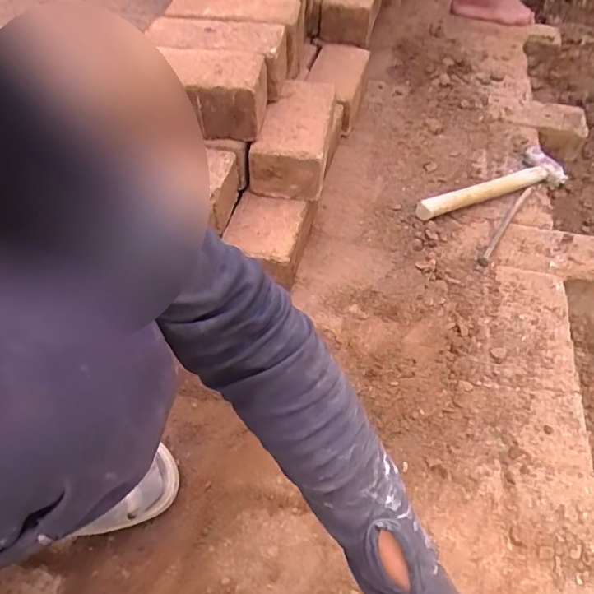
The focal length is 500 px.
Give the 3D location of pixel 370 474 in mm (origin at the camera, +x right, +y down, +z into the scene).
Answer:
(46, 112, 317)

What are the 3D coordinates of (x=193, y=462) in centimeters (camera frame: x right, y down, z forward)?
(-12.0, 19.2, 58.3)

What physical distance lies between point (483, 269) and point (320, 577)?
504 millimetres

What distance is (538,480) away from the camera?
22.78 inches

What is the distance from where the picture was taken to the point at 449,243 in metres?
0.822

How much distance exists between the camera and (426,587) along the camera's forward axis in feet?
0.999

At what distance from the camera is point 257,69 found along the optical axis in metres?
0.679

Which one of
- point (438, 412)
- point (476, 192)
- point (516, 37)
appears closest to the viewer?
point (438, 412)

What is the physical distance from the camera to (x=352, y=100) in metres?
1.000

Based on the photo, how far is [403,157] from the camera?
97.0cm

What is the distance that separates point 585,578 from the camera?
20.14 inches

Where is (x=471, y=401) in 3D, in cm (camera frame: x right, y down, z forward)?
(22.0, 13.3, 63.5)

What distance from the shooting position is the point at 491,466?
1.924ft

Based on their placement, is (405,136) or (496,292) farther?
(405,136)

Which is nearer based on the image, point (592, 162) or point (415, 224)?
point (415, 224)

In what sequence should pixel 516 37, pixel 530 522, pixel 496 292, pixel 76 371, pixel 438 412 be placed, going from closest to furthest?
pixel 76 371 < pixel 530 522 < pixel 438 412 < pixel 496 292 < pixel 516 37

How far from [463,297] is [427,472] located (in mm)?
281

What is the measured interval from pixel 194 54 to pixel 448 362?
543 mm

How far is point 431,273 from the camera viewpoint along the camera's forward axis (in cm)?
75.8

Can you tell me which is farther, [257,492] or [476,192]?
[476,192]

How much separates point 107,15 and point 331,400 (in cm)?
155.0

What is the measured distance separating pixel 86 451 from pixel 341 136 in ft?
3.000

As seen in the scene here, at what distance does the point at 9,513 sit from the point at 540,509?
1.815 ft
